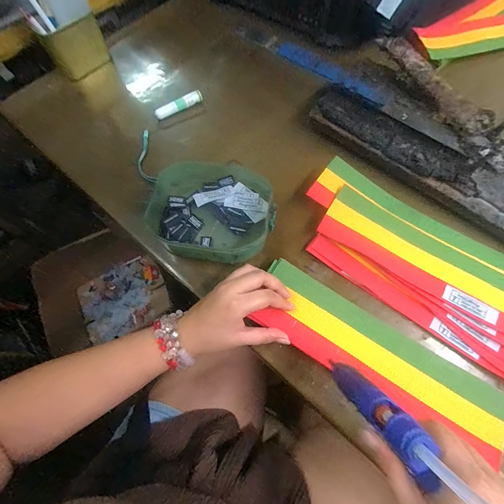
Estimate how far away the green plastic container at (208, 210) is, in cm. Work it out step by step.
Edge pixels: (144, 214), (275, 214)
Actual span ≈ 18.1 cm
Span in pixels = 275 - 144 = 131 px
Focal length ≈ 280 px
Depth = focal length * actual span / span in pixels = 280 * 18.1 / 131 = 38.7 cm
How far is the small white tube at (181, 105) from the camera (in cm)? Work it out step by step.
Edge pixels: (155, 117), (202, 94)
Actual span ≈ 8.9 cm
Span in pixels = sqrt((202 - 155)^2 + (117 - 94)^2) = 52 px
Depth = focal length * actual span / span in pixels = 280 * 8.9 / 52 = 47.9 cm
